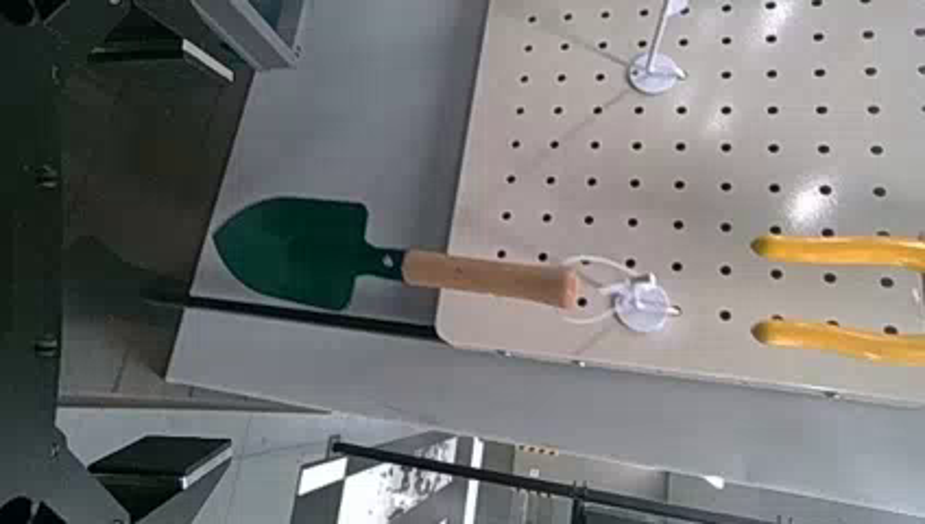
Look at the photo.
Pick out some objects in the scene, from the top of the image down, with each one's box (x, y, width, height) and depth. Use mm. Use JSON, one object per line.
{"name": "white pegboard", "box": [436, 0, 489, 404], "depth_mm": 316}
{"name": "white pegboard hook", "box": [628, 0, 61, 94], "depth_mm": 343}
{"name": "green garden trowel", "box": [214, 196, 364, 114], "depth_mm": 266}
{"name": "yellow handled pliers", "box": [753, 236, 172, 129], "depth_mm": 207}
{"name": "white pegboard hook", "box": [563, 255, 118, 79], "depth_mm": 301}

